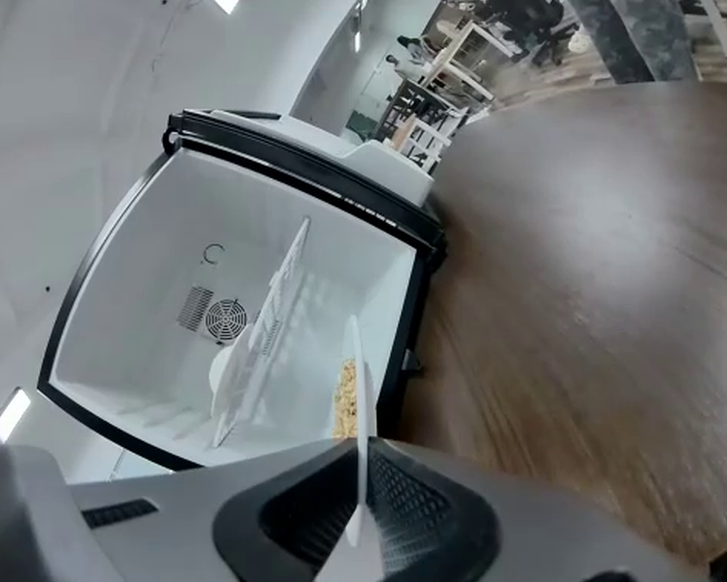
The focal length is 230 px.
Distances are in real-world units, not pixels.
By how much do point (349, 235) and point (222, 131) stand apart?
0.837 feet

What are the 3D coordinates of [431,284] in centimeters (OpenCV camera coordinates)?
(11.5, -1.2, 38.8)

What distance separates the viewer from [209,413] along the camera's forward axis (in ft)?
1.102

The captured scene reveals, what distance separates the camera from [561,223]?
0.188m

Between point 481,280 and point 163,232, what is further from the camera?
point 163,232

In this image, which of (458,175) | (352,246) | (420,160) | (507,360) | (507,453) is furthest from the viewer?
(420,160)

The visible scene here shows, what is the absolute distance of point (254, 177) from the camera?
1.063 ft

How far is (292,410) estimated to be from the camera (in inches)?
16.29

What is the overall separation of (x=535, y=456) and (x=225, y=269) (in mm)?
570

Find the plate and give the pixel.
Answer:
[363,398]

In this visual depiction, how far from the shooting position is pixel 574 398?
0.380 ft

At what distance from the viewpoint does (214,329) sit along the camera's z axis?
41.8 cm

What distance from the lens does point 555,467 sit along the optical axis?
100 mm

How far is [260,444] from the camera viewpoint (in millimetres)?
295

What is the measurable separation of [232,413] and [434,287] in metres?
0.373

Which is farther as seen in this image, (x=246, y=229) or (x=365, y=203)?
(x=246, y=229)

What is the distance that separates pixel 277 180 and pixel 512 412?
408 millimetres

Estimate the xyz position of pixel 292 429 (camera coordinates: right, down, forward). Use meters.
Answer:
(-0.142, 0.268, 0.397)
